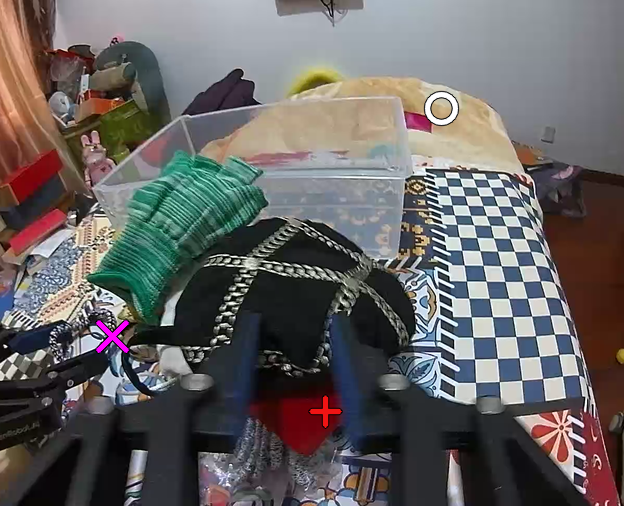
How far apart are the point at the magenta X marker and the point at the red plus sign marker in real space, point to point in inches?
7.0 inches.

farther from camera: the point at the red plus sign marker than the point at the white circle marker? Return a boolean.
False

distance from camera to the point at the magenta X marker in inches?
8.1 inches.

